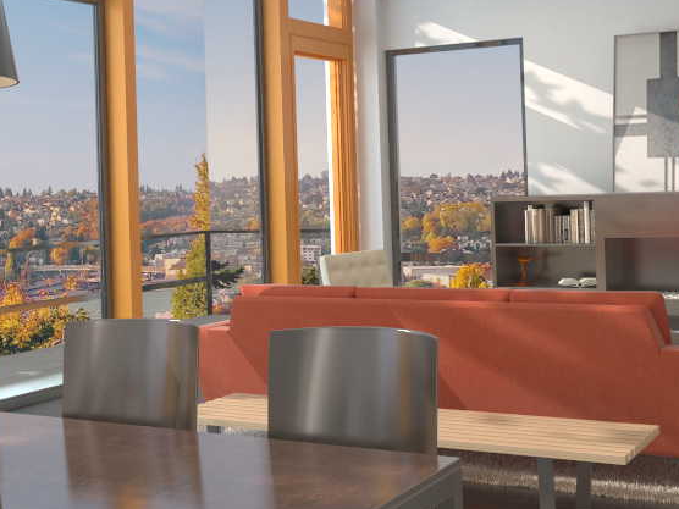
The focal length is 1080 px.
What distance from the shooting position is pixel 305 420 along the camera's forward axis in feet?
9.22

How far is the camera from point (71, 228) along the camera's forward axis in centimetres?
730

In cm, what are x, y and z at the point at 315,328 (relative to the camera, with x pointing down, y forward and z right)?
(19, 282, -6)

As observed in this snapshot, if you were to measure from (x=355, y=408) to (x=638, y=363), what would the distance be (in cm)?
195

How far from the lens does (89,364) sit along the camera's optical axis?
3.16 meters

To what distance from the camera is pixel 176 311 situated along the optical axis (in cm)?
826

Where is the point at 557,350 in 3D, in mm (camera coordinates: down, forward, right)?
(399, 4518, 907)

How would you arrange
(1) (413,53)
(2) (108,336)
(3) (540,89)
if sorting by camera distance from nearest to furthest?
(2) (108,336) → (3) (540,89) → (1) (413,53)

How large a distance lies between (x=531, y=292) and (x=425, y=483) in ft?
7.90

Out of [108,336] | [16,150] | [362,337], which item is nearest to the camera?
[362,337]

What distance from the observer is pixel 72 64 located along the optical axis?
286 inches

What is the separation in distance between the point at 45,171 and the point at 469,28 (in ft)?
14.3

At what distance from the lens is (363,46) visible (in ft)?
33.3

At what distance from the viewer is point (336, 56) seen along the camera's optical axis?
9903mm

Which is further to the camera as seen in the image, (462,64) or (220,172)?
(462,64)

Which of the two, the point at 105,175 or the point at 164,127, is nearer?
the point at 105,175

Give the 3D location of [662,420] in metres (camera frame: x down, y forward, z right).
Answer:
(0.67, 4.38, 1.30)

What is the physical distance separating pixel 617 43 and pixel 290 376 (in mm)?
6918

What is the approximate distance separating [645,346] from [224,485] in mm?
2470

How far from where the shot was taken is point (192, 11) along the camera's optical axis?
8.37m

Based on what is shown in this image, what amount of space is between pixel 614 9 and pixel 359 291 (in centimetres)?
514

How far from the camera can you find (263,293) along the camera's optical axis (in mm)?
5296

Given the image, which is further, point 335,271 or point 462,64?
point 462,64
